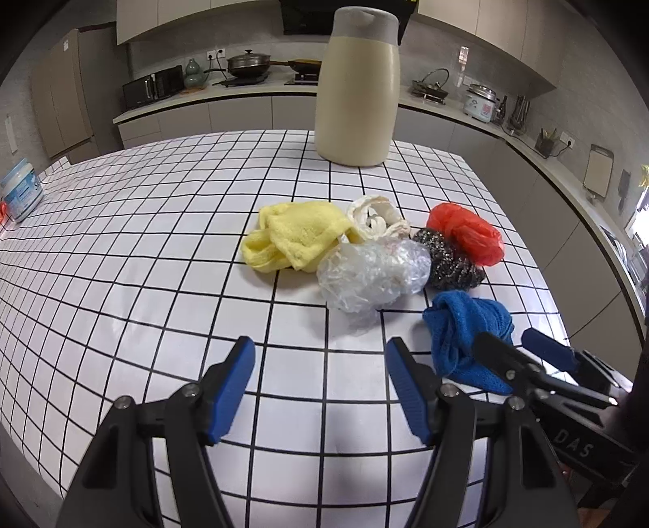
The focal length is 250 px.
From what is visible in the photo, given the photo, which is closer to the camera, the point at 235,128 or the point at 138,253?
the point at 138,253

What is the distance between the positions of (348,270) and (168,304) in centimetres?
15.9

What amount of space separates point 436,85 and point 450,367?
2035mm

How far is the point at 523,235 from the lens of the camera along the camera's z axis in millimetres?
1164

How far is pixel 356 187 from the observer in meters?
0.320

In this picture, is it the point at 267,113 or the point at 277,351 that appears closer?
the point at 277,351

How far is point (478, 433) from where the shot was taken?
0.200ft

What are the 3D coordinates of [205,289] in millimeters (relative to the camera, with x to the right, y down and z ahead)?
(-99, 12, 204)

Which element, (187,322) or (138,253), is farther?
(138,253)

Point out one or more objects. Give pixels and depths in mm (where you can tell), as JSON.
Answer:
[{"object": "tall cream jug", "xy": [357, 89], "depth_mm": 261}, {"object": "steel scourer", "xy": [450, 264], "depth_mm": 190}, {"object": "white grid-patterned counter", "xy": [162, 284], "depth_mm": 204}, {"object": "clear plastic bag", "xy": [373, 272]}, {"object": "yellow cloth", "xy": [292, 240], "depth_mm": 188}, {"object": "red plastic bag", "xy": [467, 232], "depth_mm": 182}]

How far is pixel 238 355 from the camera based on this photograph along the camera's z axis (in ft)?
0.333

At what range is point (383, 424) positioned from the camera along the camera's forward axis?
0.144 m

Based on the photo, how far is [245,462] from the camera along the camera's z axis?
0.123 m

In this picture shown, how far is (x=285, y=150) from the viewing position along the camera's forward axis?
38.5cm

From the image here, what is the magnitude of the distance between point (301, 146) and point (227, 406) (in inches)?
16.82

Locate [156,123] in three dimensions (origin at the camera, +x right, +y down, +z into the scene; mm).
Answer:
(-1175, -1117, 1272)

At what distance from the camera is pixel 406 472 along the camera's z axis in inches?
4.73

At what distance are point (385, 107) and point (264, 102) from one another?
133.2cm
